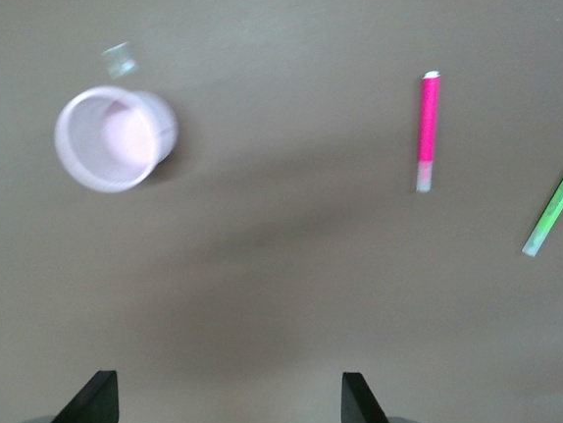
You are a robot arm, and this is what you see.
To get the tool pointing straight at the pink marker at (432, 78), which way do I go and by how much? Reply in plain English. I'd say 0.199m right and 0.210m up.
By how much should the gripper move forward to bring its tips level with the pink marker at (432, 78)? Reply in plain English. 0.259m forward.
